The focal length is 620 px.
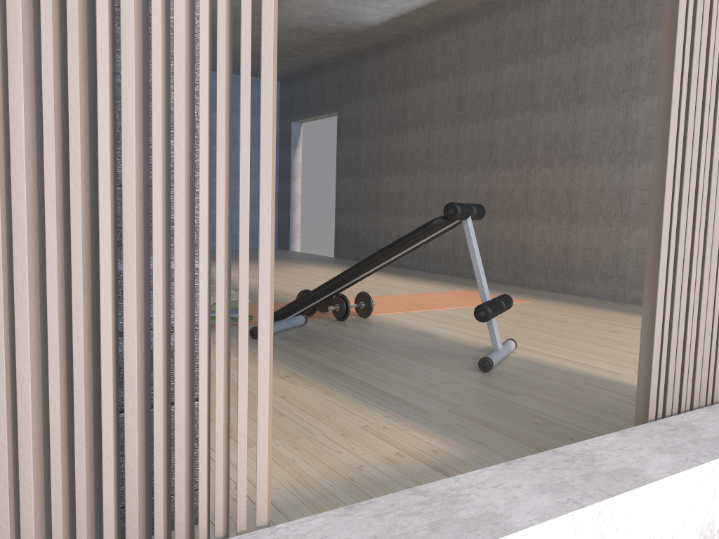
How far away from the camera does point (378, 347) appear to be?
10.5 feet

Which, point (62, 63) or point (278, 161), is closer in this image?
point (62, 63)

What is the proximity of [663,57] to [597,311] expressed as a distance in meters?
3.50

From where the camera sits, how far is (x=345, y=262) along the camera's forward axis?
27.0 feet

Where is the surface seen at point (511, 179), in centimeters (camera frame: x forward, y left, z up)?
(603, -147, 87)

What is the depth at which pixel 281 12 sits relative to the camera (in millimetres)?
6628

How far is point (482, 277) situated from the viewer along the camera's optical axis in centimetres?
295

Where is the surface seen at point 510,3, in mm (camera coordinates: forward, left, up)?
(5983, -1447, 2554)

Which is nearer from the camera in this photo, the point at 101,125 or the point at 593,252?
the point at 101,125

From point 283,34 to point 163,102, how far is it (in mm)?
7217

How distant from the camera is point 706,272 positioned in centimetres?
147

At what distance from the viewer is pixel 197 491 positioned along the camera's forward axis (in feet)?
4.51

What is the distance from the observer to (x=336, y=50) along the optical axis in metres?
8.15

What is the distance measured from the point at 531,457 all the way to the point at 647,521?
0.21 meters

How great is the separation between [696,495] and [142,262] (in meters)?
1.04

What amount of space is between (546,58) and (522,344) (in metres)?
3.34

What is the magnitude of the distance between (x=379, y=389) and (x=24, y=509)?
181 centimetres

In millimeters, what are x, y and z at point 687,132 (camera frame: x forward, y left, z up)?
(1374, -724, 301)

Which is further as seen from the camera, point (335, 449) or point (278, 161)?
point (278, 161)

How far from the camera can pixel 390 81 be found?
7.66 m

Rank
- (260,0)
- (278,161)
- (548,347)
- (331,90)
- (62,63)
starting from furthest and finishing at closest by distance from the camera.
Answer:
(278,161), (331,90), (260,0), (548,347), (62,63)

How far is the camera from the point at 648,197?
4845mm

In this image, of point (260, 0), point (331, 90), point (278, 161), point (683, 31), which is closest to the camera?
point (683, 31)
